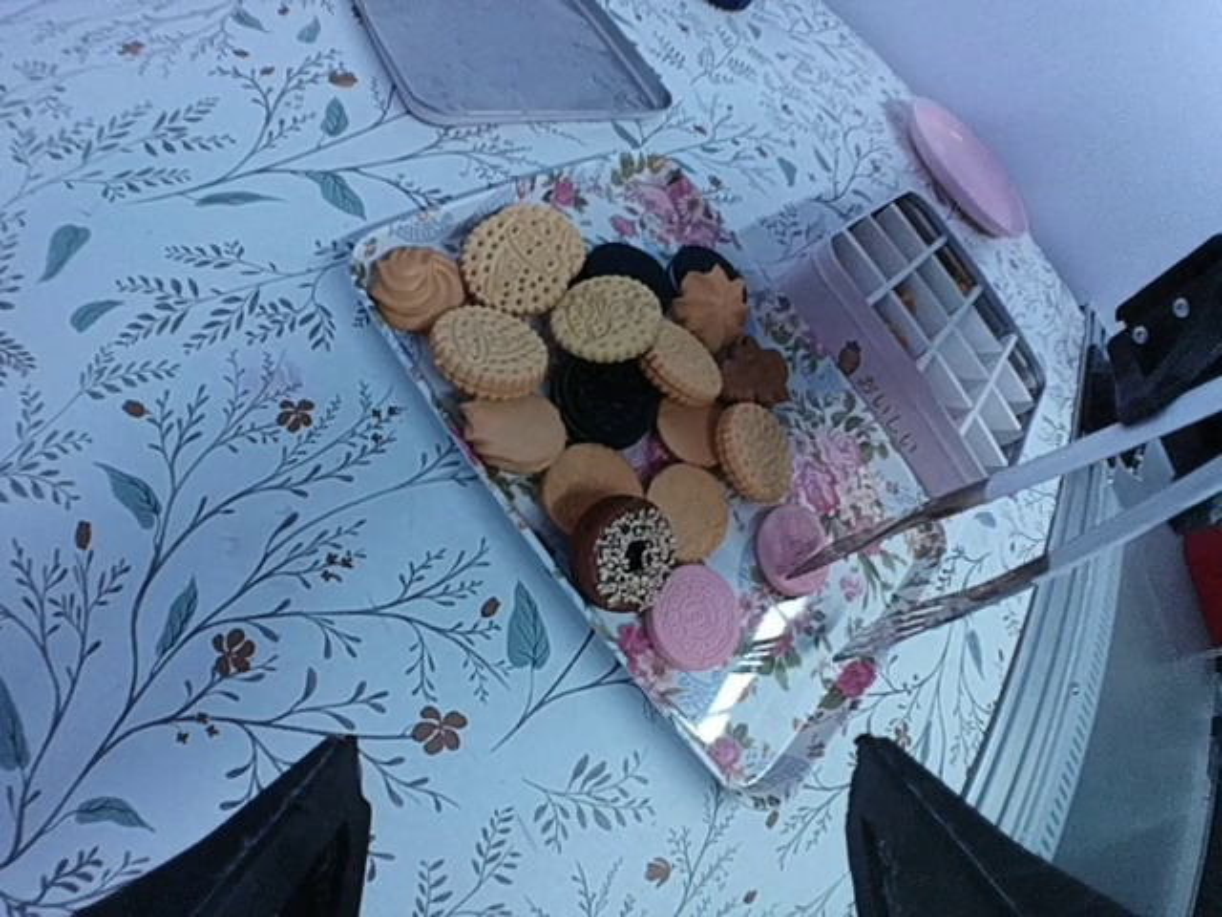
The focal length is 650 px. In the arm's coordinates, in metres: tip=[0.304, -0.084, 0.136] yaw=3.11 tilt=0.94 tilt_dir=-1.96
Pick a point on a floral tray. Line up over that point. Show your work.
Floral tray: pixel (760, 717)
Where the gripper would land: (436, 741)
Offset right in the image ~ 0.139 m
Offset up in the image ~ 0.009 m
Image right, in the arm's axes = (cos(yaw), sin(yaw)) = (cos(3.11), sin(3.11)) = (-1.000, 0.032)
Image up, in the arm's axes = (-sin(yaw), cos(yaw)) = (-0.032, -1.000)
Move = offset right * image right + offset up * image up = 0.139 * (-1.000, 0.032) + 0.009 * (-0.032, -1.000) = (-0.139, -0.005) m
Goal = tip + move = (0.304, -0.084) + (-0.139, -0.005) = (0.165, -0.089) m
Distance to move = sqrt((-0.139)**2 + (-0.005)**2) = 0.139 m
Lined up already (within 0.02 m)? 0.139 >= 0.02, so no
